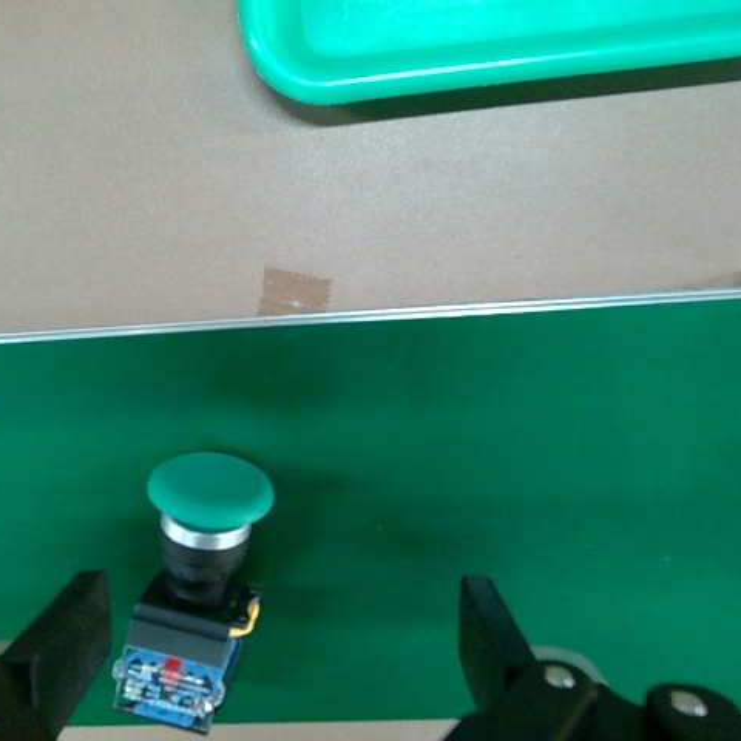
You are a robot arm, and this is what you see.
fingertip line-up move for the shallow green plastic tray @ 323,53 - right by 1 cm, then up by 18 cm
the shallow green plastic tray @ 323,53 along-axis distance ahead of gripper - 9 cm
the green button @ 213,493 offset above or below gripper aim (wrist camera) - up by 2 cm
